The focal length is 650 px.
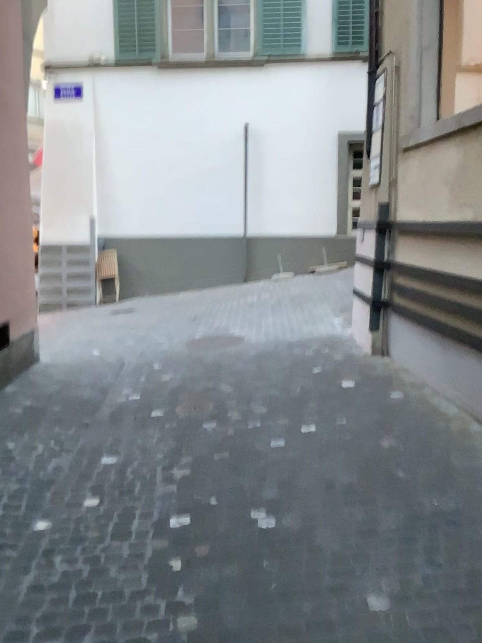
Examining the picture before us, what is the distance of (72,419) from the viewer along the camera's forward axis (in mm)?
4869

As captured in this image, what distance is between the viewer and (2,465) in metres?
4.02

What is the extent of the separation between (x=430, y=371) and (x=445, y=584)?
255 cm

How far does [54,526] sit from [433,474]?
2.00m

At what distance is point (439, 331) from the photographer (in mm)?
4725

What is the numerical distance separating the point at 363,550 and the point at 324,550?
0.17 metres

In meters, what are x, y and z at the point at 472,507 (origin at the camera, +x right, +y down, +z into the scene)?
(1.12, 0.90, 3.17)

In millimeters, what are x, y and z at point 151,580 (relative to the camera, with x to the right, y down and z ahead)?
(-370, 1066, 2727)

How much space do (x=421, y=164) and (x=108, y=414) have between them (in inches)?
120

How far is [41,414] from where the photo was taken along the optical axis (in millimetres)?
5020

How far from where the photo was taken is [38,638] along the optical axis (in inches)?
94.4

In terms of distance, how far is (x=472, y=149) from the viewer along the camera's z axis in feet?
13.4

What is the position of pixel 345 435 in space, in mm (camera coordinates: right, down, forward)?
(687, 745, 4304)

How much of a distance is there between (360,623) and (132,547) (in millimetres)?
1125

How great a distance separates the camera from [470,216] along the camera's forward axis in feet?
13.5

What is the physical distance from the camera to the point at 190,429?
15.2ft

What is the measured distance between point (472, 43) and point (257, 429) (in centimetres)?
287

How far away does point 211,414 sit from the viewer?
16.2 ft
